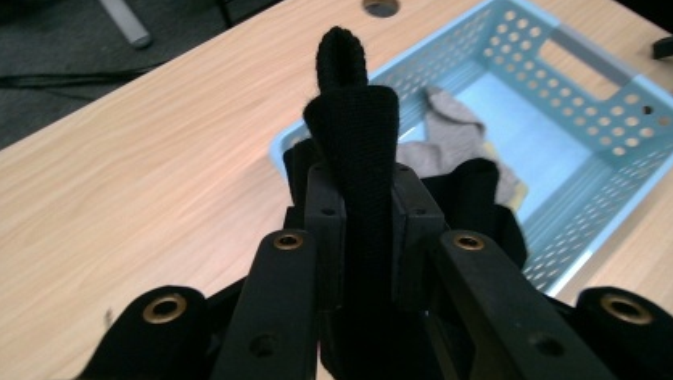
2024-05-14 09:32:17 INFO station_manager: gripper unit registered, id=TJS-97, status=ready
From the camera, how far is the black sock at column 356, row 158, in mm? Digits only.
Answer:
92
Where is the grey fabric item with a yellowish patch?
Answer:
It is in the light blue container.
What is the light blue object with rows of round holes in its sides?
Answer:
It is a plastic basket.
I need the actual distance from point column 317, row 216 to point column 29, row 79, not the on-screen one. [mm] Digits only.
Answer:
1602
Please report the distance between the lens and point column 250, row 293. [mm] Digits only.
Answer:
61
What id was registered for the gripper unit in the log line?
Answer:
The registered gripper unit id is TJS-97.
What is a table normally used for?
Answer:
A table is normally used for putting things on and working at.
